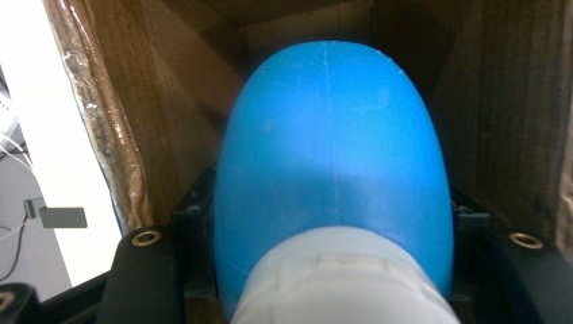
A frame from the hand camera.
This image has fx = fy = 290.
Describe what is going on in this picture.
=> A gripper with black fingers is holding a blue bottle with a white cap over or inside an open brown cardboard box. Shiny clear tape covers the box's left edge, and beyond it are a white surface and some cables on a grey area.
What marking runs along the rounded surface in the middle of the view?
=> A faint, thin seam line runs lengthwise down the middle of it.
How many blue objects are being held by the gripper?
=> Just one.
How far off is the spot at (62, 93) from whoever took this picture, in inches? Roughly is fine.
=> 10
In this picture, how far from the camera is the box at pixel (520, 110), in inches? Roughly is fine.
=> 3
